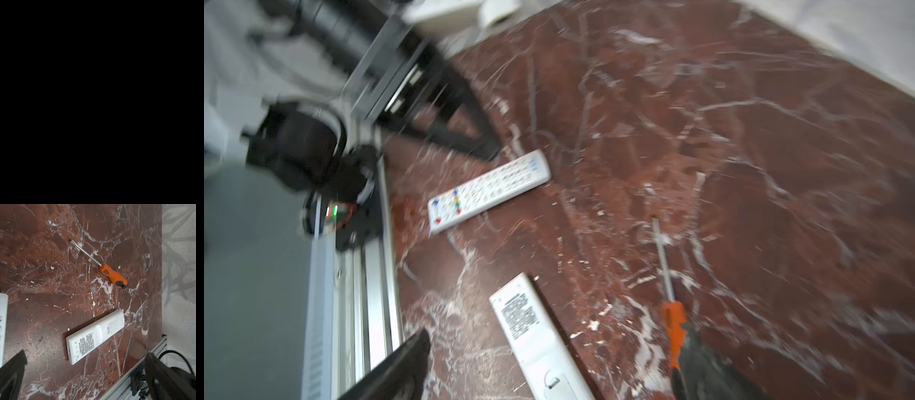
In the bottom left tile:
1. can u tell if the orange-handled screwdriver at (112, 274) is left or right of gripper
right
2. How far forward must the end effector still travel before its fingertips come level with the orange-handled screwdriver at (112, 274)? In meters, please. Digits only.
0.228
